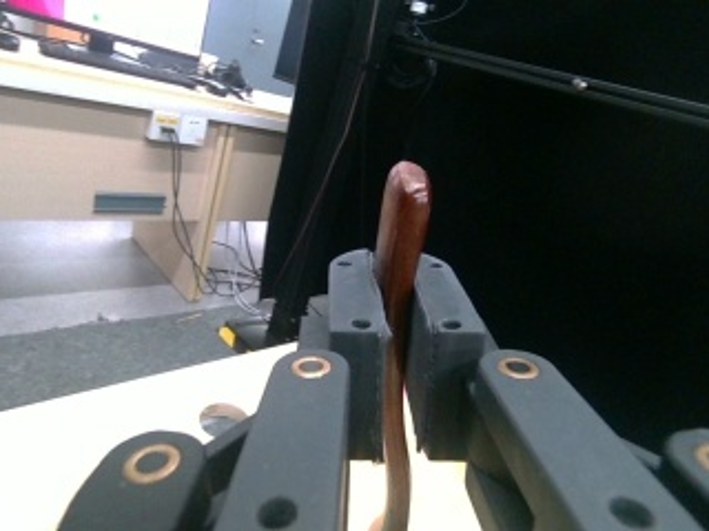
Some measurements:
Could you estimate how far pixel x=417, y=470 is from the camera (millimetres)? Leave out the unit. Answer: 470
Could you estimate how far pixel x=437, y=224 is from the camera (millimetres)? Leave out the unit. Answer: 1446
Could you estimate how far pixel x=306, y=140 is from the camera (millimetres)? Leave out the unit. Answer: 1436
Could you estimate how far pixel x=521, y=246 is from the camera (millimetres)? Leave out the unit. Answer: 1247
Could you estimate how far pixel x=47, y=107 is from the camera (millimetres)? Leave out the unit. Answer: 1180
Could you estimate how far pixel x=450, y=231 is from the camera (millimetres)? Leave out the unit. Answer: 1410
